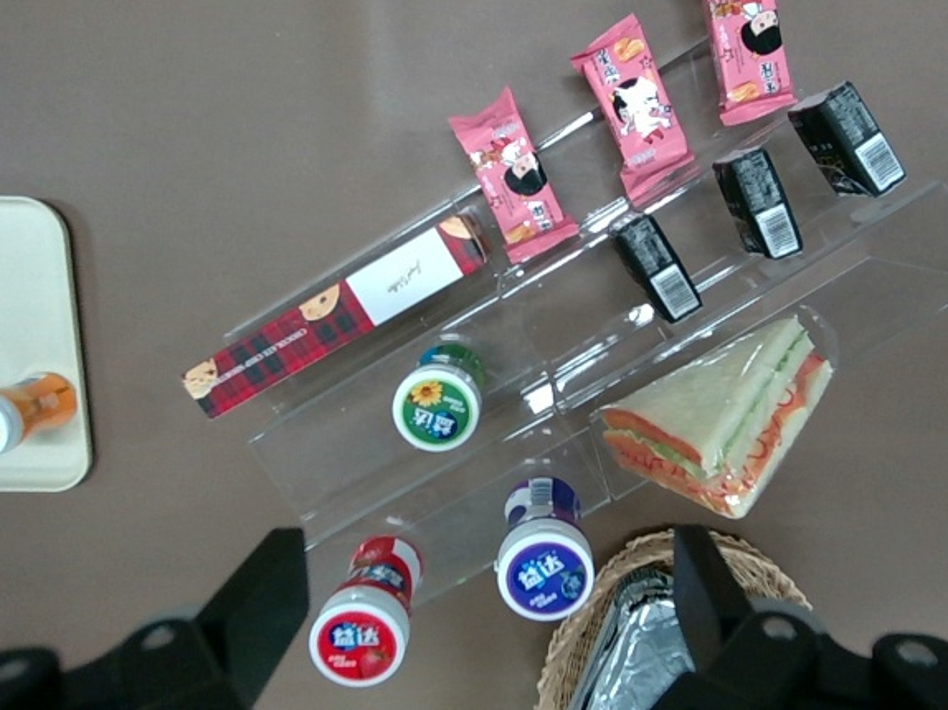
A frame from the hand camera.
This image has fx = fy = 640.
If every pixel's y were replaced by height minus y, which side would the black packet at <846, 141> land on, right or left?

right

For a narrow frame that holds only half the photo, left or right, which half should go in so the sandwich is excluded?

left

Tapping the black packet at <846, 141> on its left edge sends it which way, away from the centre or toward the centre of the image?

away from the centre

